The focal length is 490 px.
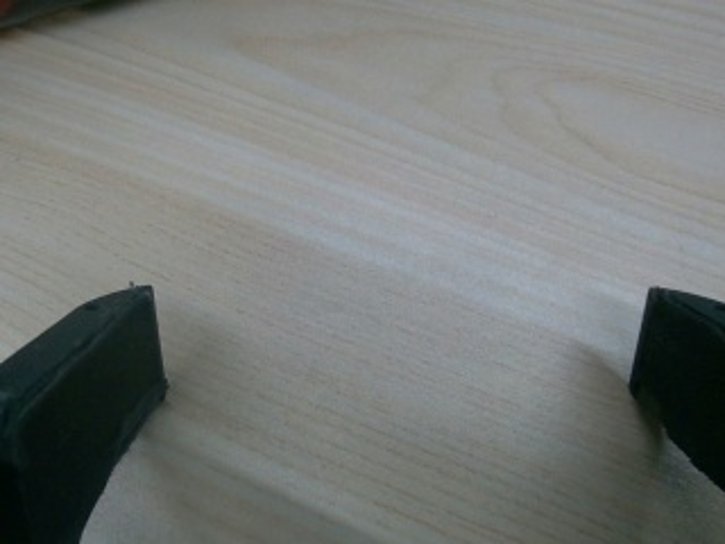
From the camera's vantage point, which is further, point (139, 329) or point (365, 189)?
point (365, 189)

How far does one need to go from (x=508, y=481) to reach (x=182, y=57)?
0.136 m

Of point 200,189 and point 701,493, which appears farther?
point 200,189

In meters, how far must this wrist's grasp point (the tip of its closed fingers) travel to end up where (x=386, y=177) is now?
0.033

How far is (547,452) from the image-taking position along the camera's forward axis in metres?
0.092

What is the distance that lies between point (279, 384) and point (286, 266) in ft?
0.087

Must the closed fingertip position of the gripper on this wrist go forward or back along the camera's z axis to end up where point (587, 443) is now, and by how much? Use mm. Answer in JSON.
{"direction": "back", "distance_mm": 19}

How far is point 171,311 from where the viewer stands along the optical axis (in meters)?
0.104

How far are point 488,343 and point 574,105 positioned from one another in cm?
7.4

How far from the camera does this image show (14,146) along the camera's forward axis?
12.4cm

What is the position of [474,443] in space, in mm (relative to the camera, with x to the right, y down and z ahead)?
(21, 32, 93)

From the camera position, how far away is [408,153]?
12.4 cm

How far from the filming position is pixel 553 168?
0.123m

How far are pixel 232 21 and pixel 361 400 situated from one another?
0.391ft

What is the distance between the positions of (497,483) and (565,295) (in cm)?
4.2

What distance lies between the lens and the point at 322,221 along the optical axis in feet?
0.377

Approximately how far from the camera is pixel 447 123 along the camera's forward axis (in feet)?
0.424

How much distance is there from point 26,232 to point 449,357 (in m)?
0.100

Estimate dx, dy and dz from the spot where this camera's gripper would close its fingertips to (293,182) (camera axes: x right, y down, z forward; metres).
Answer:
(-0.023, -0.030, 0.007)

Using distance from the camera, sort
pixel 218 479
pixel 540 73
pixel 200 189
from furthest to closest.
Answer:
1. pixel 540 73
2. pixel 200 189
3. pixel 218 479

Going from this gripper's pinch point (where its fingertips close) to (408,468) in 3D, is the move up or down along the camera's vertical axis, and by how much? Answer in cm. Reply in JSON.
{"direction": "down", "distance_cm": 2.7}

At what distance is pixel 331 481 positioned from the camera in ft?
0.292

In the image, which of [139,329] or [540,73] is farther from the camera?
[540,73]

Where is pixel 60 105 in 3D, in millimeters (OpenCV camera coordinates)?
(-82, -45, 131)

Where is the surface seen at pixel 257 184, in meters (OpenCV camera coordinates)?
(-0.026, -0.021, 0.119)

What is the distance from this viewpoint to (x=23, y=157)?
122mm

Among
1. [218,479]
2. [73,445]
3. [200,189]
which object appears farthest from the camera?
[200,189]
